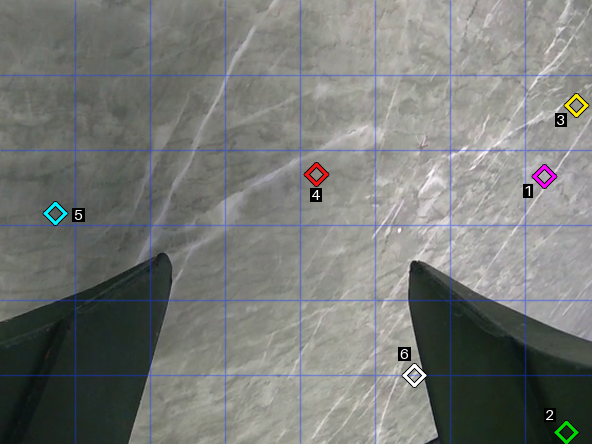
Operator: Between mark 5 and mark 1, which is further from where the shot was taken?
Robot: The farther one is mark 1.
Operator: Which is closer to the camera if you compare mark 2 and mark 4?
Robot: Mark 2, it seems.
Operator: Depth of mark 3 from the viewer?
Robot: Depth: 31.7cm.
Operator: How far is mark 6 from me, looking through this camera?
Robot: Depth: 35.8cm.
